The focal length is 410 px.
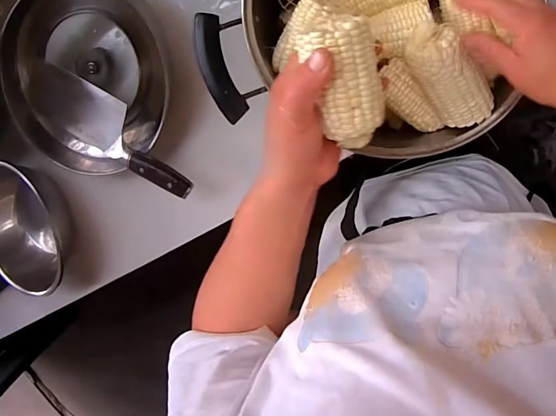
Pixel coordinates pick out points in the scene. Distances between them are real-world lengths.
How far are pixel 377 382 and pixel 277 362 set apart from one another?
93 mm

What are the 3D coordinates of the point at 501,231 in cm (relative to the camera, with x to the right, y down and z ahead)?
(16.9, 2.3, 28.3)

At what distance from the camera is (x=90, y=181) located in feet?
2.028

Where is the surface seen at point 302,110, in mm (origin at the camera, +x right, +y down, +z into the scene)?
(16, -67, 278)

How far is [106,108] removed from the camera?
531 millimetres

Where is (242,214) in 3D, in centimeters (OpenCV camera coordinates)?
(-2.9, 0.6, 33.9)

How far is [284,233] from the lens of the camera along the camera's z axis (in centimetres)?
34.2

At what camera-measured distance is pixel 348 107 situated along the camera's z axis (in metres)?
0.286

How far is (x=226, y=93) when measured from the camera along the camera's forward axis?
376mm

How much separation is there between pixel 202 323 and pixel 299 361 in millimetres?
139

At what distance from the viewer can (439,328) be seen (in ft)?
0.795

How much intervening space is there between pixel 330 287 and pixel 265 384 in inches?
3.50

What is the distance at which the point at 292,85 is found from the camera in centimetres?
26.9

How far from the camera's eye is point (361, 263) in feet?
1.014

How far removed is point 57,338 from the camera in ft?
6.932
